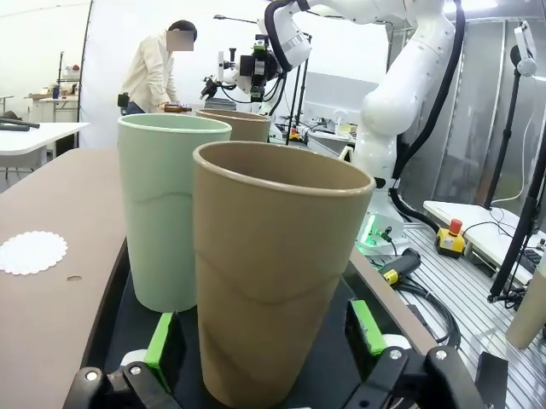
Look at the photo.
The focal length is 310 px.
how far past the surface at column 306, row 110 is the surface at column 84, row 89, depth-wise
0.33 meters
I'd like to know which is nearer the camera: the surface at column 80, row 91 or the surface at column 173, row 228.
The surface at column 173, row 228
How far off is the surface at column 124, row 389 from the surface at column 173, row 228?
0.12 meters
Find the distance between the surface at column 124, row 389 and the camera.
0.08 meters
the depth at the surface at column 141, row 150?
0.18 meters
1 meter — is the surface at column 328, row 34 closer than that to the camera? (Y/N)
N
